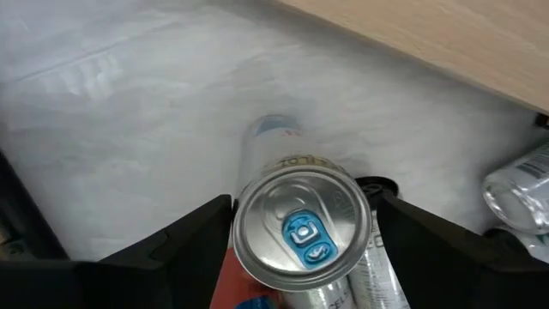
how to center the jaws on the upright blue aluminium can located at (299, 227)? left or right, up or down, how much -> Adjust 0.1 cm left and 0.7 cm down.
